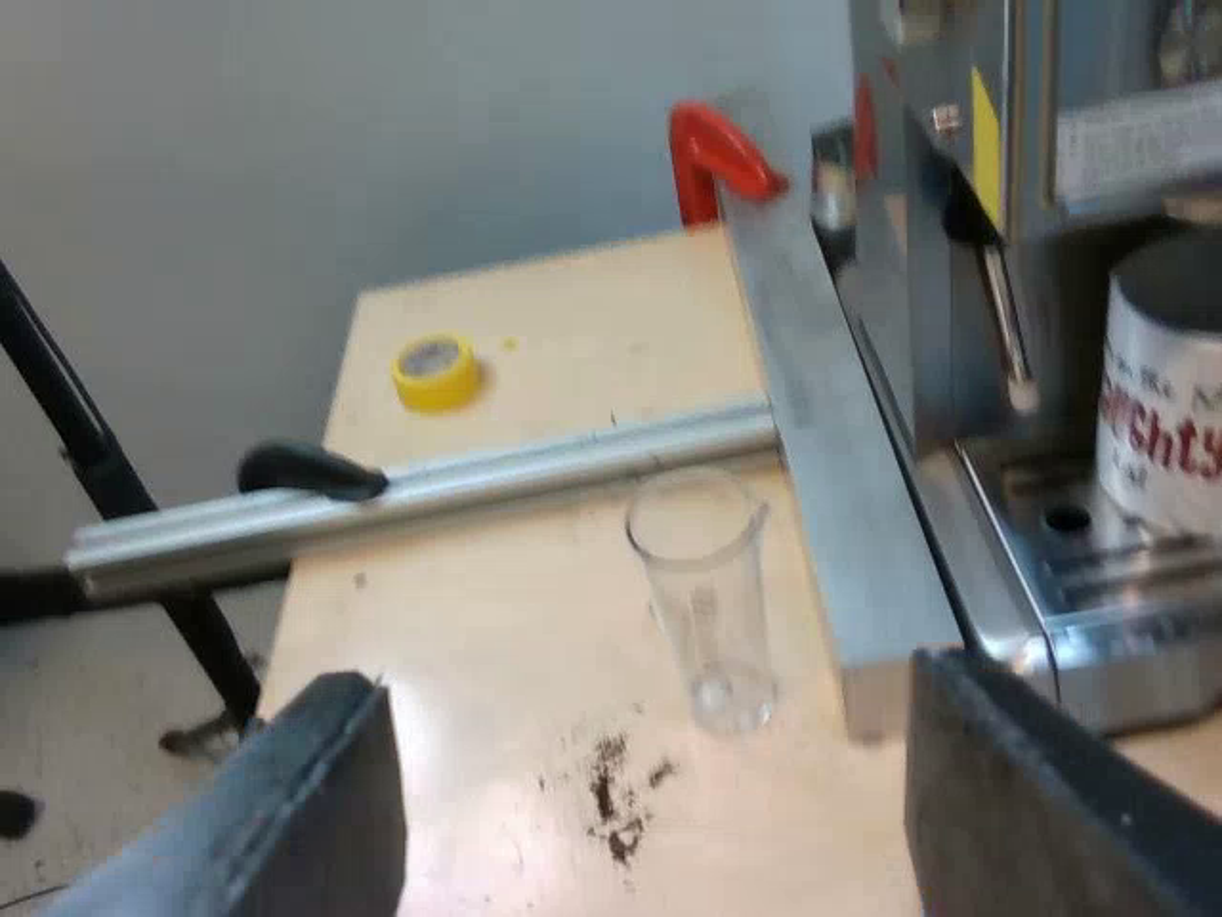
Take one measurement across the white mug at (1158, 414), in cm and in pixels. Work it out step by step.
Actual size ≈ 11.9 cm
Edges: (1158, 241), (1158, 533)
Size in the image = 533 - 241 = 292 px
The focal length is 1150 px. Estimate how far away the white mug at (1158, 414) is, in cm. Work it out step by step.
Distance from the camera = focal length × actual size / size in the image = 1150 × 11.9 / 292 = 46.9 cm
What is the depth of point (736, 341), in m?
0.75
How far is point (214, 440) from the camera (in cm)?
121.0
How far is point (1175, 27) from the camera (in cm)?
31.1
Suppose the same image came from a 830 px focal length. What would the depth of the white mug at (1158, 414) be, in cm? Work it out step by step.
Distance from the camera = focal length × actual size / size in the image = 830 × 11.9 / 292 = 33.8 cm
